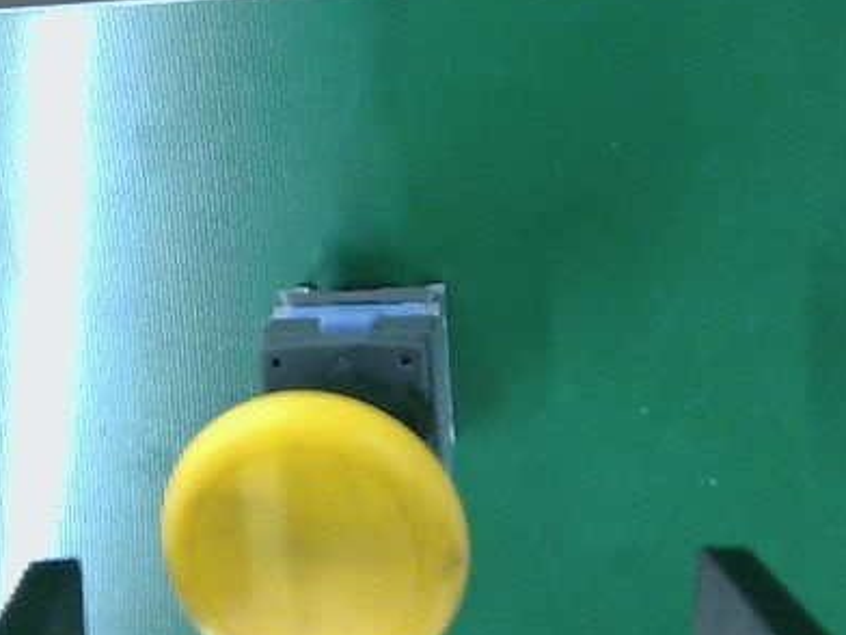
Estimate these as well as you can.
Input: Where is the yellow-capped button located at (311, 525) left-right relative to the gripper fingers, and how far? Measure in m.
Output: left 0.011
